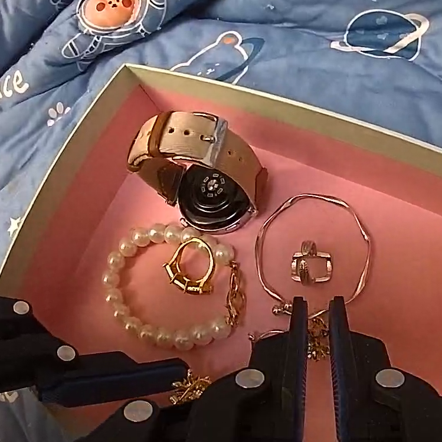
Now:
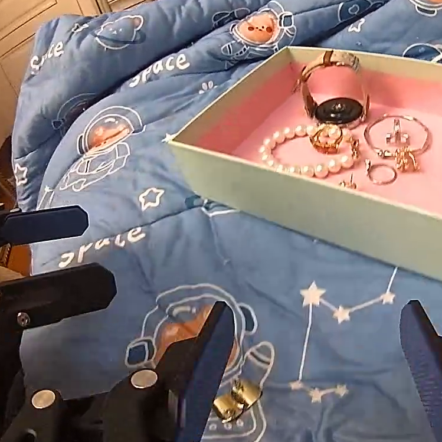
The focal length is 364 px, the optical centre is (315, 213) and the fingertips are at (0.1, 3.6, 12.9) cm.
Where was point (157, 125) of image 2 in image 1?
[3, 198]
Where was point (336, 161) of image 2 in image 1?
[205, 328]
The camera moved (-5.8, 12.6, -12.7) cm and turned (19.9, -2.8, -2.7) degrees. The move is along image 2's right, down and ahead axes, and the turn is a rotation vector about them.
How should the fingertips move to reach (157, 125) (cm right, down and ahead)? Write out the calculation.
In image 1: (3, 198)
Lens distortion: significant, but it mostly cancels in the depth
Corrected for the turn = (3, 198) rotated by (-19.9, 2.8, 2.7) degrees = (19, 311)
Disparity in y = 311 − 125 = 186 px
Pixels from centre = 311 − 213 = 98 px
Depth = (focal length × move down − pixels from centre × move ahead) ÷ disparity = (364 × 12.6 − 98 × (-12.7)) ÷ 186 = (4586.4 − (-1244.6)) ÷ 186 = 5831 ÷ 186 = 31.3 cm
Right of the camera ≈ -14.8 cm
Down from the camera ≈ -8.3 cm
From the fingertips = (right, down, depth) − fingertips = (-14.8, -8.3, 31.3) − (0.1, 3.6, 12.9) = (-14.9, -11.9, 18.4) cm
Between the fingers? no
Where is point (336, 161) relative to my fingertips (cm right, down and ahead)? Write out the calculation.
In image 1: (205, 328)
Lens distortion: significant, but it mostly cancels in the depth
Corrected for the turn = (205, 328) rotated by (-19.9, 2.8, 2.7) degrees = (195, 482)
Disparity in y = 482 − 161 = 321 px
Pixels from centre = 482 − 213 = 269 px
Depth = (focal length × move down − pixels from centre × move ahead) ÷ disparity = (364 × 12.6 − 269 × (-12.7)) ÷ 321 = (4586.4 − (-3416.3)) ÷ 321 = 8002.7 ÷ 321 = 24.9 cm
Right of the camera = (x − centre x) × depth ÷ focal length = (336 − 315) × 24.9 ÷ 364 = 1.4 cm
Down from the camera = (y − centre y) × depth ÷ focal length = (161 − 213) × 24.9 ÷ 364 = -3.6 cm
From the fingertips = (right, down, depth) − fingertips = (1.4, -3.6, 24.9) − (0.1, 3.6, 12.9) = (1.3, -7.2, 12.0) cm
Between the fingers? no
